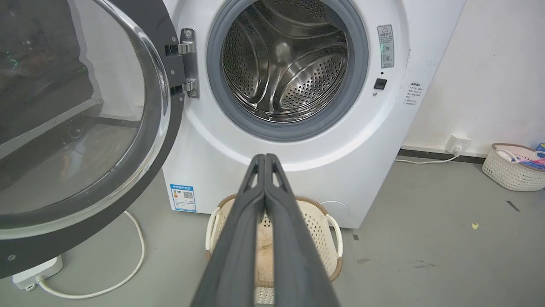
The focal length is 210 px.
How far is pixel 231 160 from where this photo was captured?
0.544 metres

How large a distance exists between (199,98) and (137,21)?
0.660ft

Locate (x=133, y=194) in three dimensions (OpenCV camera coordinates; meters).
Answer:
(-0.261, 0.086, 0.390)

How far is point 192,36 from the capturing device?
41.3 centimetres

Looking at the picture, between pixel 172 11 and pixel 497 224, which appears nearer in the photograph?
pixel 172 11

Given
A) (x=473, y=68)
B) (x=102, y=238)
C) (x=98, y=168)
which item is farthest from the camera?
(x=473, y=68)

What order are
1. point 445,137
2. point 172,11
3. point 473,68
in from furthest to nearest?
point 445,137, point 473,68, point 172,11

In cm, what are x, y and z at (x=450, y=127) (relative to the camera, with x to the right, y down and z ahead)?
(92.8, -11.1, 104.4)

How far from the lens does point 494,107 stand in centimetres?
97.4

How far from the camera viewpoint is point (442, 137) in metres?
1.076

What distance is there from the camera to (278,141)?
533 millimetres

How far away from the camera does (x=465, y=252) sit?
65.4 cm

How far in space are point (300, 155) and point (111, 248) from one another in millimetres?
585

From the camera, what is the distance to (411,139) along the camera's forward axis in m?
1.085

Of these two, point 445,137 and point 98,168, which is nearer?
point 98,168

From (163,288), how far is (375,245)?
0.621m

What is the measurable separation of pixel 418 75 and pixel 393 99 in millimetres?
64

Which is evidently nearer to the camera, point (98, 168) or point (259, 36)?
point (98, 168)

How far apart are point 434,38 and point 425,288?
2.074 feet

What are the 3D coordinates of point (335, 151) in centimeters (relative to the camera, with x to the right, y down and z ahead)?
(16.3, 0.7, 53.0)

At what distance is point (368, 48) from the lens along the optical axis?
41.1 cm

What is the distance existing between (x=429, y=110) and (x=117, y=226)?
1.374 meters

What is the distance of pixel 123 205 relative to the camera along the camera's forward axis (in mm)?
381
